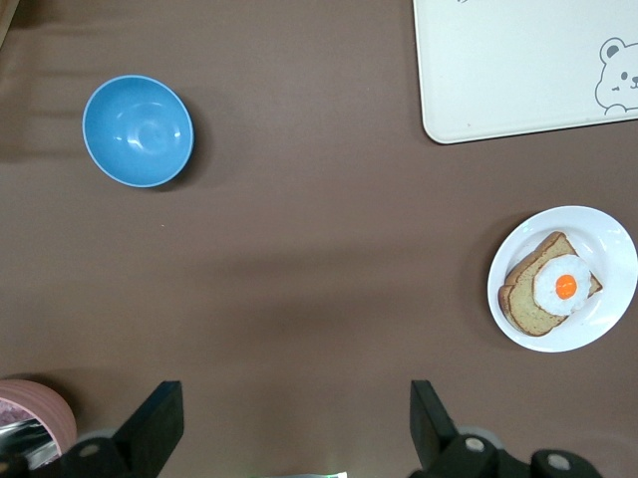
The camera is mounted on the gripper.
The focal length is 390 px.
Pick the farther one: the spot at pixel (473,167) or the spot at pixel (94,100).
The spot at pixel (473,167)
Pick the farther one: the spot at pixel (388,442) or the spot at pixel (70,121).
The spot at pixel (388,442)
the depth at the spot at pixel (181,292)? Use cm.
57.1 centimeters
